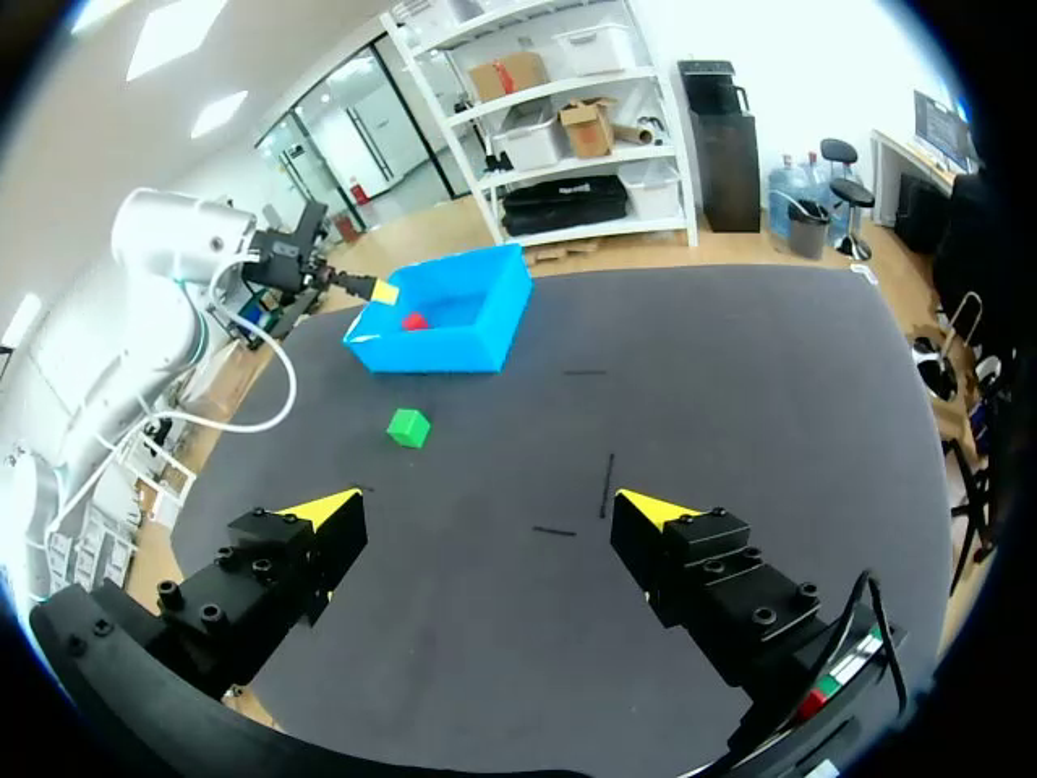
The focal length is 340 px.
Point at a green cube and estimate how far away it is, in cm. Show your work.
Position in the image: (409, 428)
Edge pixels: (391, 418), (429, 437)
Span in pixels = sqrt((429 - 391)**2 + (437 - 418)**2) = 42 px
Actual span ~ 4.6 cm
Distance from the camera = focal length * actual span / span in pixels = 340 * 4.6 / 42 = 37.2 cm
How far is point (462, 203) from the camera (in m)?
3.207
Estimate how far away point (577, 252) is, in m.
1.831
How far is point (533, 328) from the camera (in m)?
0.422
